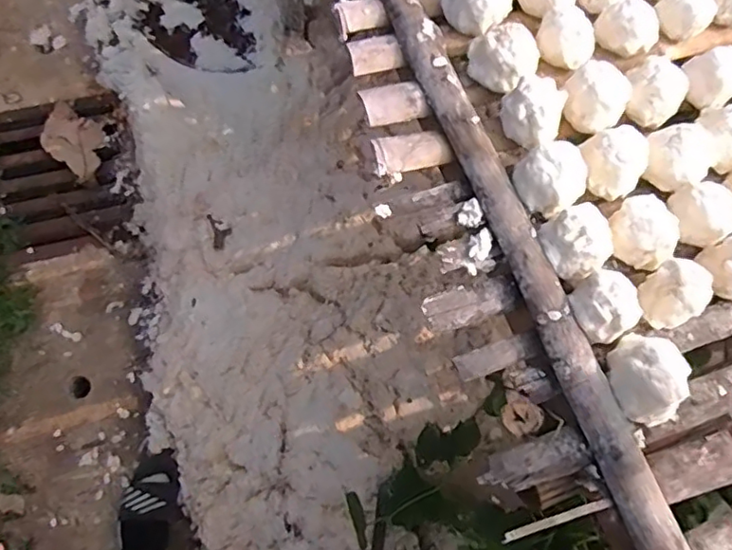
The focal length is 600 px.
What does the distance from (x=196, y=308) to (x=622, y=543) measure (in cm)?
96.7

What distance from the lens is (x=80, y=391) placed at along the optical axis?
1.307 metres

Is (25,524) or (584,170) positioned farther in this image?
(25,524)

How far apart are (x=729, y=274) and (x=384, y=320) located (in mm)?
681

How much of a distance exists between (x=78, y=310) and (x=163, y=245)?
9.55 inches

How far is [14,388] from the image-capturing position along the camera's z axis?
128.8 cm

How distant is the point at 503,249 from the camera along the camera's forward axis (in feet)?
2.102

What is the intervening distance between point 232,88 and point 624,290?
1.305 meters

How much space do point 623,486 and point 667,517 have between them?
1.76 inches

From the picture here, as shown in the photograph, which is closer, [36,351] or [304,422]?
[304,422]

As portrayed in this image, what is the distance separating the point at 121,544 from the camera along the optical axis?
1148 millimetres

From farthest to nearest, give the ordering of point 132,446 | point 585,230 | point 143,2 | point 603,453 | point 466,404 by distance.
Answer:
point 143,2 → point 132,446 → point 466,404 → point 585,230 → point 603,453

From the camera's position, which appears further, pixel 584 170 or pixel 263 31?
pixel 263 31

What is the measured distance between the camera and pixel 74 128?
1.489 m

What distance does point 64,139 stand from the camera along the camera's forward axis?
148.2 cm

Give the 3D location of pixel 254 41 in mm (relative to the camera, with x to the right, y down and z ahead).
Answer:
(-317, -665, 1695)

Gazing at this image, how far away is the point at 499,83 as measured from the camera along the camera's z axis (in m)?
0.708

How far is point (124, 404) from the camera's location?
1293 millimetres

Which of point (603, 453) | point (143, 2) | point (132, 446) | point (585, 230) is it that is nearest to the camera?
point (603, 453)

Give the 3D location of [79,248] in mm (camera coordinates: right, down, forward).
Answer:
(-675, -61, 1401)

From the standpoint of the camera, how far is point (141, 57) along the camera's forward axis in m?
1.614

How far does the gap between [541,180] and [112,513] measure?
1078 mm

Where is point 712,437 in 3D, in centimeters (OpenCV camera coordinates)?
(35.4, 16.6, 60.8)
